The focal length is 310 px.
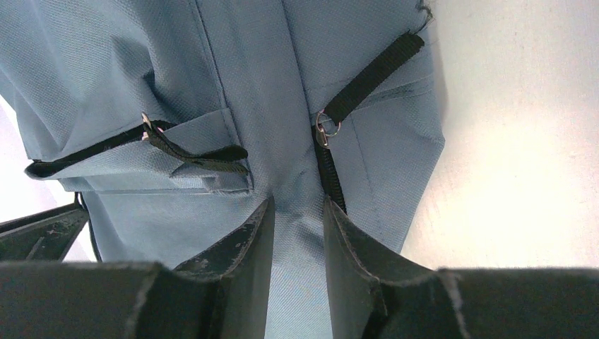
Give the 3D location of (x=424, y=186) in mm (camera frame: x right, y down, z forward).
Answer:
(62, 8, 154)

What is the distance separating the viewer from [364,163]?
0.479 ft

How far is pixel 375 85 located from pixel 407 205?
2.59 inches

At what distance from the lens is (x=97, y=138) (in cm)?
14.7

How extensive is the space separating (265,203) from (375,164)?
0.056 meters

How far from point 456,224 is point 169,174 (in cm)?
15.9

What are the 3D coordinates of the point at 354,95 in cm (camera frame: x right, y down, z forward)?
(2.2, -3.1, 12.9)

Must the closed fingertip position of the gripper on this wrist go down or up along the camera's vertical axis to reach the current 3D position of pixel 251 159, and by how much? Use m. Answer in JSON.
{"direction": "up", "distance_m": 0.021}

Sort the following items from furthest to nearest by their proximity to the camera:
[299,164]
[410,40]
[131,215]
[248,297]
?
1. [131,215]
2. [299,164]
3. [410,40]
4. [248,297]

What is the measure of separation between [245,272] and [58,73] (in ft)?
0.525

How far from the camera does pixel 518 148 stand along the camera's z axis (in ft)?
0.481

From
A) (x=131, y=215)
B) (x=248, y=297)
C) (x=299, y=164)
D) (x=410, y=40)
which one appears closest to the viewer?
(x=248, y=297)

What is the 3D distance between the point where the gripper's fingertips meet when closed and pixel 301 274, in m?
0.044

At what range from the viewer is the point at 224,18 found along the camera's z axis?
0.400ft

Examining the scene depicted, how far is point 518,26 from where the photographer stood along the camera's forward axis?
0.423 ft

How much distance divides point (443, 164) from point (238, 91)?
0.117m

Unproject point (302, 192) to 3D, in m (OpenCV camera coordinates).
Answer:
(0.000, 0.011, 0.146)

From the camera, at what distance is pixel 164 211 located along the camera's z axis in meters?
0.207

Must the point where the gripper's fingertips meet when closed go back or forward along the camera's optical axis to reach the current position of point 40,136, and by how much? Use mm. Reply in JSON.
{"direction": "forward", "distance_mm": 23}

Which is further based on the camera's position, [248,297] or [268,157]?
[268,157]

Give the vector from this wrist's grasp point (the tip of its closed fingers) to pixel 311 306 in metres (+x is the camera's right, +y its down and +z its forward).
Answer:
(0.007, 0.064, 0.030)

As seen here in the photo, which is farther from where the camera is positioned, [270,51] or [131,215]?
[131,215]

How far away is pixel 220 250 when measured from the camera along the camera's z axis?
0.085 meters

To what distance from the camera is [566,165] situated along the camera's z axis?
138 mm

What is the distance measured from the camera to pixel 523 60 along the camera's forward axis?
0.133 m

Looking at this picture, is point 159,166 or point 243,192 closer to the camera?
point 159,166

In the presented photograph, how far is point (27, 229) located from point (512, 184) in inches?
14.27
